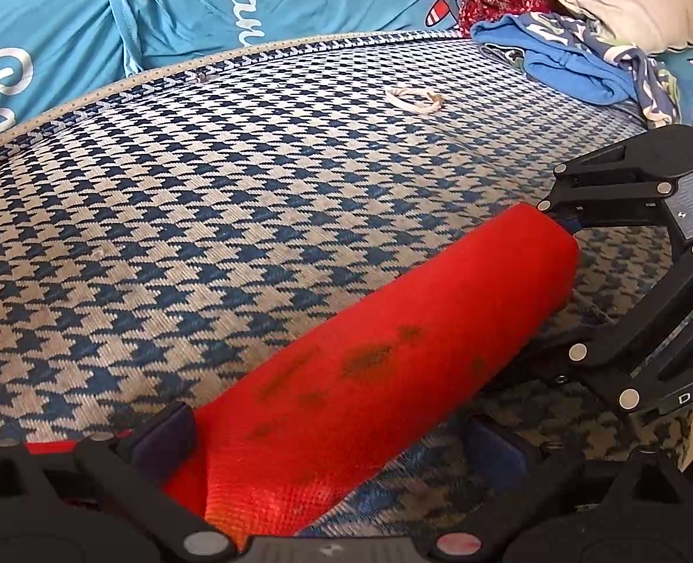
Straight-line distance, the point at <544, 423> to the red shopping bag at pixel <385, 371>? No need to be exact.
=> The distance of the point at <544, 423> from the red shopping bag at pixel <385, 371> is about 8 cm.
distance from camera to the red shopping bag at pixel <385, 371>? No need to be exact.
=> The red shopping bag at pixel <385, 371> lies at roughly 12 cm from the camera.
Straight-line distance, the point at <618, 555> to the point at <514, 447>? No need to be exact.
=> The 3D distance between the point at <618, 555> and the point at <514, 447> comes to 6 cm.
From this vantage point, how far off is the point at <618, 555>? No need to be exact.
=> The point at <618, 555> is at a depth of 5 cm.
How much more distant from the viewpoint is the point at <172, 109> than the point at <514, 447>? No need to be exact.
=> Relative to the camera, the point at <172, 109> is deeper than the point at <514, 447> by 24 cm.
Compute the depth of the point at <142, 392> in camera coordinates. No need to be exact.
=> The estimated depth of the point at <142, 392> from the camera is 16 cm.
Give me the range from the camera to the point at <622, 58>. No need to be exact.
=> The z-distance from the camera to the point at <622, 58> is 47 cm.
